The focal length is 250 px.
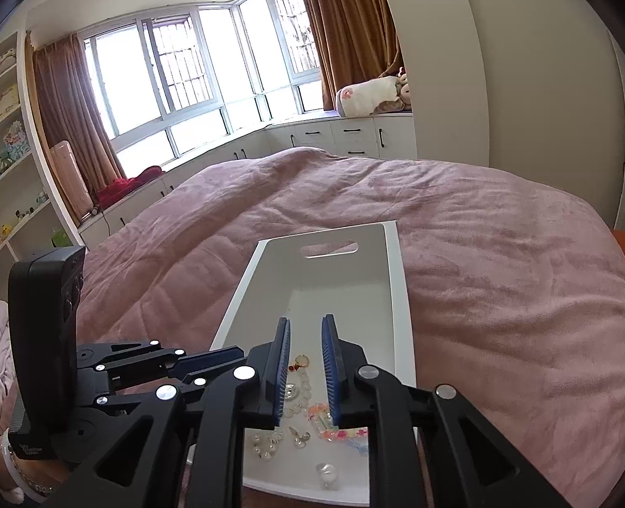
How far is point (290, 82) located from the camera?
223.1 cm

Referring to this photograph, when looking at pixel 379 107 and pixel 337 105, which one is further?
pixel 337 105

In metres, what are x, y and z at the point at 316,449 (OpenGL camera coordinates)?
(0.005, -0.196, -0.200)

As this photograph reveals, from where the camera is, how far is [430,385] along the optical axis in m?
0.217

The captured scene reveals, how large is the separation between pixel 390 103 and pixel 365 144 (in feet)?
1.186

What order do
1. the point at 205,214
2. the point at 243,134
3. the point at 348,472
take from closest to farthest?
the point at 348,472 → the point at 205,214 → the point at 243,134

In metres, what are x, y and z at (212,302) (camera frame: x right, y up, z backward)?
(-0.167, -0.082, -0.397)

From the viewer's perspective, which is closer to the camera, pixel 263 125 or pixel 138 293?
pixel 138 293

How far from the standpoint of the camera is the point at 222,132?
7.947 ft

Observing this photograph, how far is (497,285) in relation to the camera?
0.281m

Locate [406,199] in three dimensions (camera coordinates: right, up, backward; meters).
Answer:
(0.206, 0.119, -0.522)

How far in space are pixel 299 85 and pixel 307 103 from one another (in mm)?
228

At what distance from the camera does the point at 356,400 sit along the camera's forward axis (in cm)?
6.8

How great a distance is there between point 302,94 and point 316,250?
257.2cm

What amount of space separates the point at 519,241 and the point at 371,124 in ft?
4.708

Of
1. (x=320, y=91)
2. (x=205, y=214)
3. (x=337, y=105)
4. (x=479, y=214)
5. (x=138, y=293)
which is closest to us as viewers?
(x=479, y=214)

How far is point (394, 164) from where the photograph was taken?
72.7 centimetres

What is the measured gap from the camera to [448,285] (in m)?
0.310

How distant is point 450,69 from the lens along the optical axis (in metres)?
0.763

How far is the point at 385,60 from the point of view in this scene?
1528mm

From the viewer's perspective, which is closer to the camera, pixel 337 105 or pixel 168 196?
pixel 168 196

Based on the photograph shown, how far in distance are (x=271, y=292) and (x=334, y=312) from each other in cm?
9.0

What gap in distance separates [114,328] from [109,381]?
0.395 m
